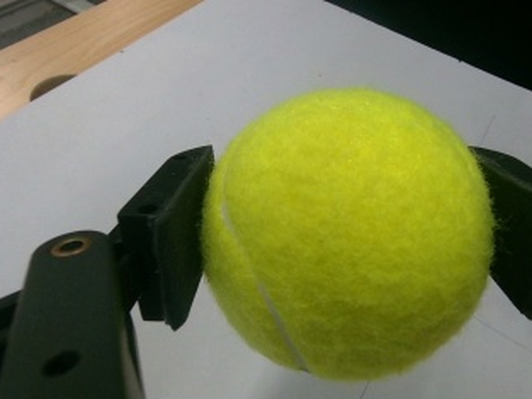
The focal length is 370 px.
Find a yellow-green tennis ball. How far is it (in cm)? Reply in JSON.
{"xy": [347, 224], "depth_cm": 7.2}
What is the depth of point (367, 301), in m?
0.073
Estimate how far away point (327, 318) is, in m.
0.075
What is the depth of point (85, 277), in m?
0.065
